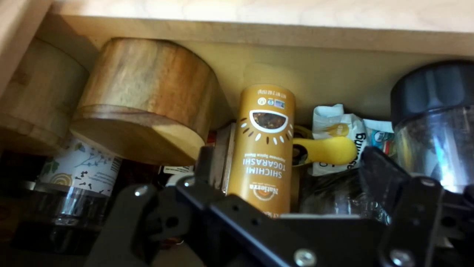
### Looking at the wooden cylinder seen at column 143, row 114, how wide is it? Spell it out.
three inches

